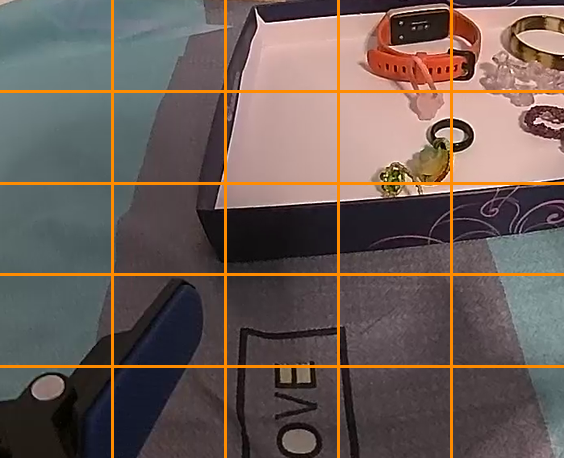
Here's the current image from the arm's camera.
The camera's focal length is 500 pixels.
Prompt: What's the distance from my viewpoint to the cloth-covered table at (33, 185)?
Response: 27.2cm

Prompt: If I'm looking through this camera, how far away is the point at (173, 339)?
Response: 10.5cm

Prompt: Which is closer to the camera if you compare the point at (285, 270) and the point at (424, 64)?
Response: the point at (285, 270)

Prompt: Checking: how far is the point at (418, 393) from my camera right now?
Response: 16.1cm

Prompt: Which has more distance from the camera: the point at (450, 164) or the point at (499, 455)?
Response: the point at (450, 164)

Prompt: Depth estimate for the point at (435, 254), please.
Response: 19.7cm

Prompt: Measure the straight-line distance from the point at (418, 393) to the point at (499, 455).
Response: 3.6cm

